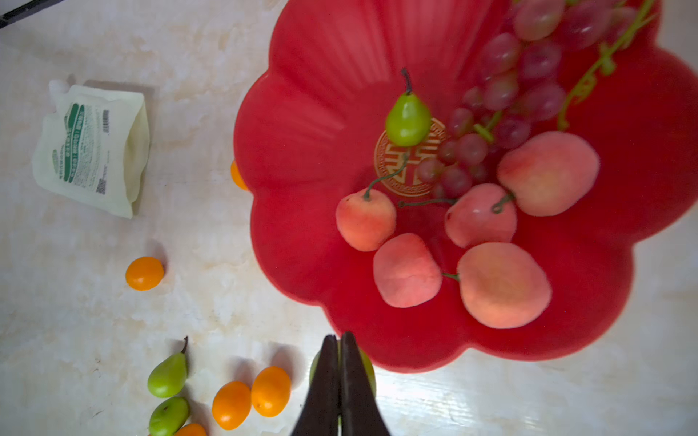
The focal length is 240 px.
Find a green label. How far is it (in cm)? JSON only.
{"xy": [75, 146], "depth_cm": 30.7}
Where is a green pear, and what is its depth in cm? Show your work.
Location: (408, 121)
Opposite edges: (394, 105), (431, 117)
Apparent size = sqrt((431 - 394)^2 + (117 - 105)^2) = 39 px
True size: about 2.6 cm
Distance = focal length * true size / apparent size = 240 * 2.6 / 39 = 16.0 cm
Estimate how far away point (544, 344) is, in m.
0.120
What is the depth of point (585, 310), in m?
0.116
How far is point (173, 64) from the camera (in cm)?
27.8
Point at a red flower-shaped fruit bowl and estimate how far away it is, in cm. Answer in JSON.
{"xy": [321, 113], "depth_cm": 20.3}
